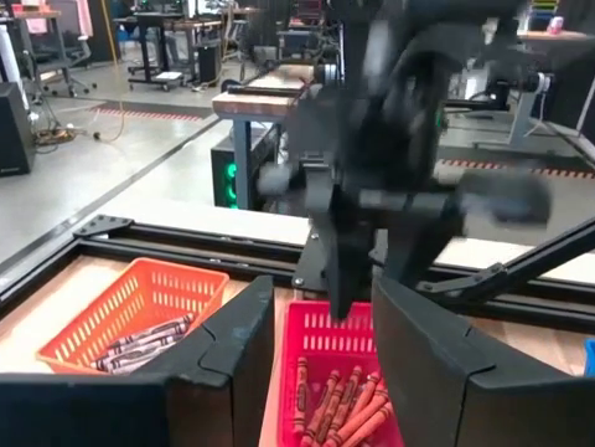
Estimate the sideways and vertical offset of the red basket at (336, 347) from the gripper's line of sight. (Unit: cm) Round it. -> Roughly 3 cm right and 19 cm down.
Estimate the sideways and vertical offset of the orange crayon at (301, 405) from the gripper's line of sight. (Unit: cm) Round it. -> Roughly 0 cm left and 20 cm down.
Work out how far the gripper fingertips are from the orange basket at (160, 291). (Unit: cm) Round it. -> It's 38 cm.
How far forward until the jaws are level with the red basket at (336, 347) in cm? Round it. -> 24 cm in the pointing direction.
After going 40 cm forward, am I still short of the orange crayon at (301, 405)? (yes/no) -> no
